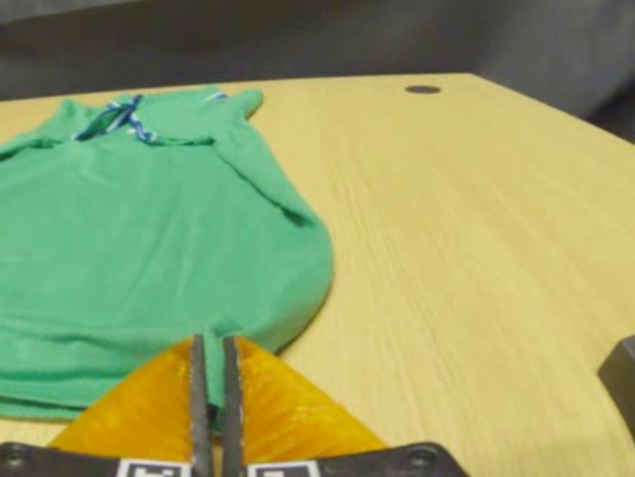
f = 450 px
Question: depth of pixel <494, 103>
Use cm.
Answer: 53.9 centimeters

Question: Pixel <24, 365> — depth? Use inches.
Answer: 5.8 inches

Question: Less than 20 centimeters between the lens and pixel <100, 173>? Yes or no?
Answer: No

